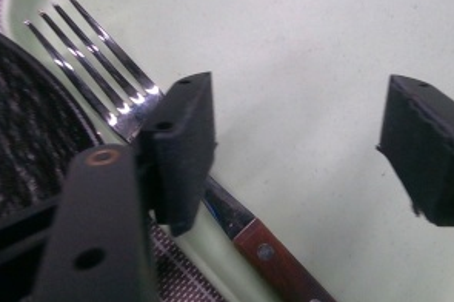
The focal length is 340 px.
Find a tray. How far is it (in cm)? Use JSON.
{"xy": [307, 20], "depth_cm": 15.5}
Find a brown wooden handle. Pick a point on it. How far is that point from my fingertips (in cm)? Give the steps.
Where the fingertips would meet: at (291, 116), depth ≈ 10.8 cm
Brown wooden handle: at (302, 293), depth ≈ 12.3 cm
Ahead = object depth - fingertip depth = 12.3 - 10.8 = 1.5 cm
Right of the fingertips ≈ 0.5 cm
Down from the fingertips ≈ 6.4 cm
Straight-line distance = √(ahead² + right² + down²) = √(1.5² + 0.5² + 6.4²) = 6.6 cm
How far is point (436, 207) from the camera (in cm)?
8.4
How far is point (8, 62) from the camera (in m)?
0.11
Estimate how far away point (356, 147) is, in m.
0.15
